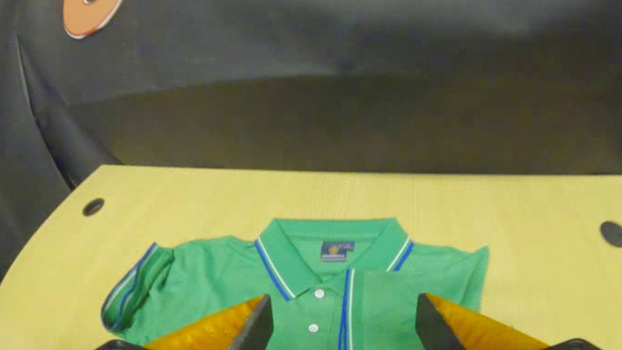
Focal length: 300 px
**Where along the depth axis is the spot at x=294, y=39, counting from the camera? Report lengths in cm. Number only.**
29.0

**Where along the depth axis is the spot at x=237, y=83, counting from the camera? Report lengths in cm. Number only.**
34.2

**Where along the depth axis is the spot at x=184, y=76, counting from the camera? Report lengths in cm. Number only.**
35.3

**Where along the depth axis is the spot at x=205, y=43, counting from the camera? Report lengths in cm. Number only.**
31.7

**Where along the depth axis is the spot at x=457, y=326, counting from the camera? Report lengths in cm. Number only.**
9.7

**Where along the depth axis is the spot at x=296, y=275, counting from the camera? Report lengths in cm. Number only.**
28.4

